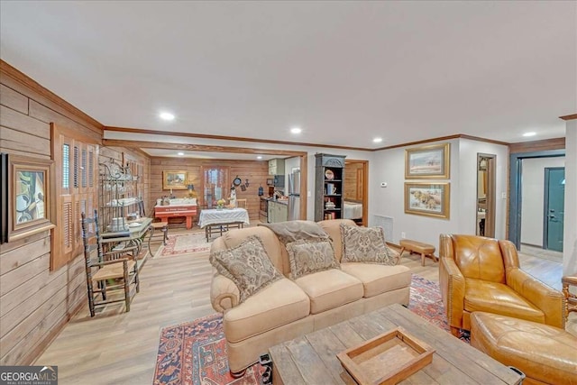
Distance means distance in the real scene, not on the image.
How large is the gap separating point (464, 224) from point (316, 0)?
4568mm

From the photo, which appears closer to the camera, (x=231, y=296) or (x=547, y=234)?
(x=231, y=296)

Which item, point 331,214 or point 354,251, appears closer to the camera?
point 354,251

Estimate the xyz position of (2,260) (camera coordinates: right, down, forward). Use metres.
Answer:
(-1.99, 0.47, 1.60)

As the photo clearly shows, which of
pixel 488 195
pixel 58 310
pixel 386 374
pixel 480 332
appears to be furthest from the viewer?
pixel 488 195

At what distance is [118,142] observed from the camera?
364 cm

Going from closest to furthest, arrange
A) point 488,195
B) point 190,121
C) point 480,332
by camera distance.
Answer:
point 480,332 < point 190,121 < point 488,195

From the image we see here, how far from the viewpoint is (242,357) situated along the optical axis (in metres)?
1.76

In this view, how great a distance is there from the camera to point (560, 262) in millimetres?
4344

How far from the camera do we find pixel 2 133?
1.63 metres

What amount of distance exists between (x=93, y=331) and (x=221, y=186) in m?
6.12

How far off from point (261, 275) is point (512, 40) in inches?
96.1

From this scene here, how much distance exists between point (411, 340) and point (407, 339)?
0.03m

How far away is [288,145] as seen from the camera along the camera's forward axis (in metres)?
4.93

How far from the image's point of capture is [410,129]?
362cm

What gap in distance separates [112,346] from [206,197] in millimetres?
6180

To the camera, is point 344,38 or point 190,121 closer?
point 344,38

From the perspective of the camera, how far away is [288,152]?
4934mm

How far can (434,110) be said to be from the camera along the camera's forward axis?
271cm

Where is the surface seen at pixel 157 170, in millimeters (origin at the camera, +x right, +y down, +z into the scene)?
(-4275, -705, 7527)

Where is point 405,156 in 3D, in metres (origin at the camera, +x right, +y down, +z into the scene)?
(2.50, -0.77, 4.94)

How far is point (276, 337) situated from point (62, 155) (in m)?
2.73

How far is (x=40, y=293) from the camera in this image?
199 cm
